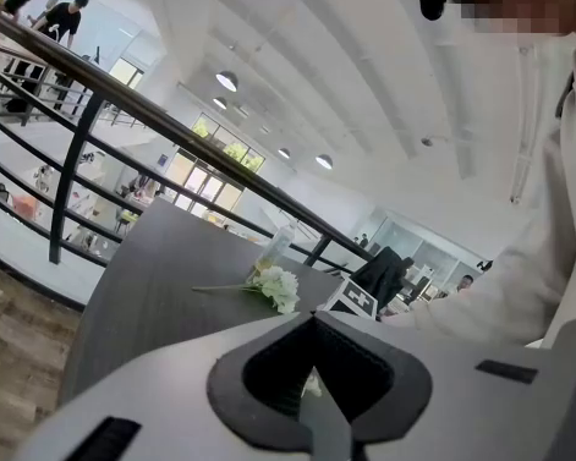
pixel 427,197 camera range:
3379 mm
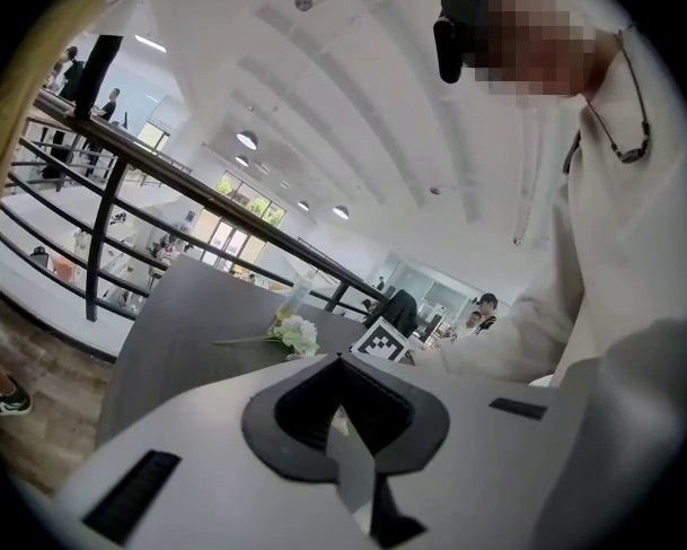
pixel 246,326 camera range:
435 mm
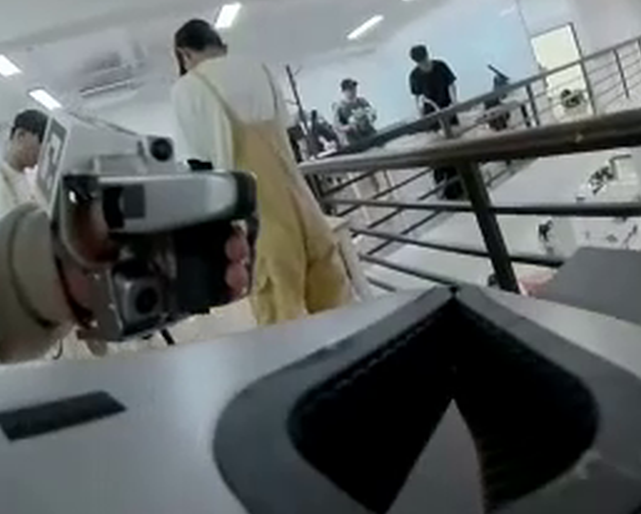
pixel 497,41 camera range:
4028 mm
